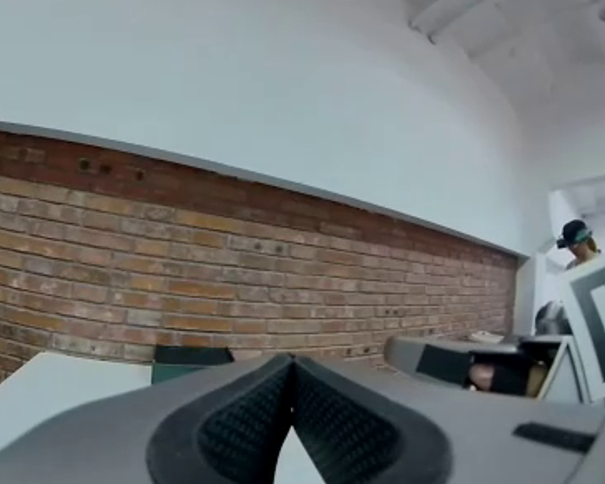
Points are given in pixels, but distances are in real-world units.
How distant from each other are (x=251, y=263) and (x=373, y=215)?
2.125ft

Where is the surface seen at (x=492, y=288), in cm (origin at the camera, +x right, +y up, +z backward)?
(163.6, -41.1, -186.6)

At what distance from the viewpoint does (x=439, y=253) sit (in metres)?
1.47

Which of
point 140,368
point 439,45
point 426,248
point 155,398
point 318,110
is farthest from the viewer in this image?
point 439,45

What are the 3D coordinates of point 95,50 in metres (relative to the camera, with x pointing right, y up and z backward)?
(-0.673, 0.624, -0.540)

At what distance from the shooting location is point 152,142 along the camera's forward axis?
63.9 cm

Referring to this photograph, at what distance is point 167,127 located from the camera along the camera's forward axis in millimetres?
660

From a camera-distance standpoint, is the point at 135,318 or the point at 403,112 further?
the point at 403,112

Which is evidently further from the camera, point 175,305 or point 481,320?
point 481,320

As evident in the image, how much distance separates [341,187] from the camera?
3.100ft

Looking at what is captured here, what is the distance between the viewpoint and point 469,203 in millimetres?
1421

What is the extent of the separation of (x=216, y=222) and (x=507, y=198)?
2265 mm

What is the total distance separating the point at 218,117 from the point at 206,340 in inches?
30.07

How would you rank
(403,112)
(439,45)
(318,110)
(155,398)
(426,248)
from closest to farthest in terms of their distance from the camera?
1. (155,398)
2. (318,110)
3. (403,112)
4. (426,248)
5. (439,45)

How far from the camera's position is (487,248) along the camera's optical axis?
1.83 meters

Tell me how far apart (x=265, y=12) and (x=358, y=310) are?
140.3cm

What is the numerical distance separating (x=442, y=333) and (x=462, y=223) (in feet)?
2.32

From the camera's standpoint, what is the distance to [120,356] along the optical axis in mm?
678

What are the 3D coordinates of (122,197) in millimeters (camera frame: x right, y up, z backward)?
(-598, 146, -711)

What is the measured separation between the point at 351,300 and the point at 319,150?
0.67 meters

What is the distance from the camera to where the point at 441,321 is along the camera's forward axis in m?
1.46

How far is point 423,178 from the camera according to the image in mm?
1196

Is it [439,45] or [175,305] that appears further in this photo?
[439,45]
